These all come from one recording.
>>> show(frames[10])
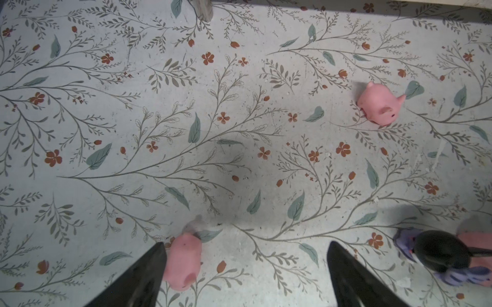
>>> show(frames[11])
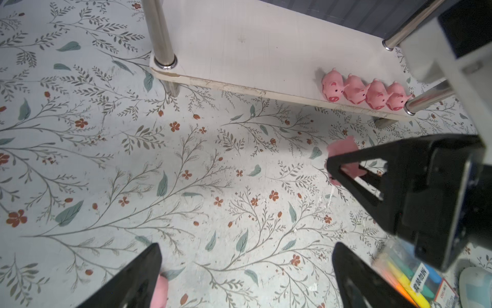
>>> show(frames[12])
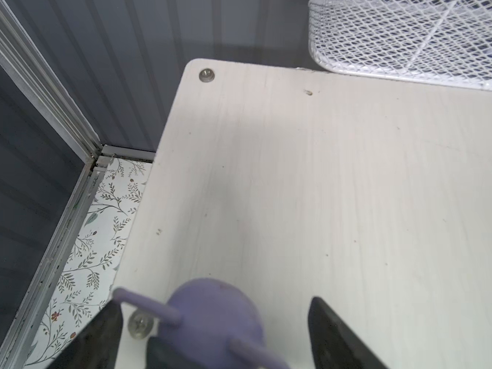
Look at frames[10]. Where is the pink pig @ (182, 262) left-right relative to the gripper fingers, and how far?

left 0.056 meters

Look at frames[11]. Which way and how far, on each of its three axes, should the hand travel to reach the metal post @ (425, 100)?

right 0.340 meters, up 0.027 meters, forward 0.264 meters

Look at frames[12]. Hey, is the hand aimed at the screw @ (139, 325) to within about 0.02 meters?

no

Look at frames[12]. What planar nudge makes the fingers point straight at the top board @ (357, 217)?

right 0.083 meters, up 0.003 meters

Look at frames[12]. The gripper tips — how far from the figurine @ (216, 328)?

approx. 0.023 meters

